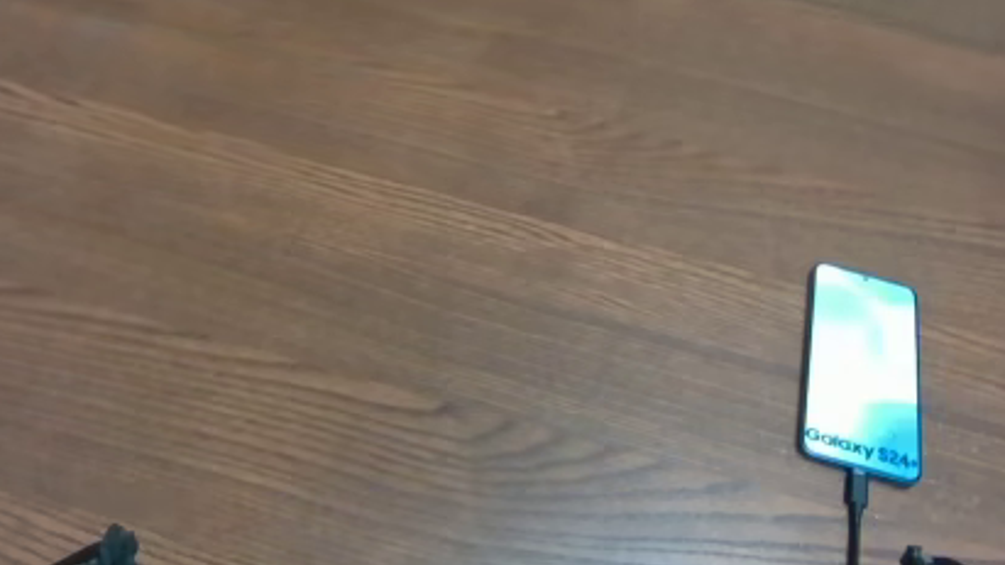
The phone is at a depth of 49.8 centimetres.
The true width of the phone is 7.8 centimetres.
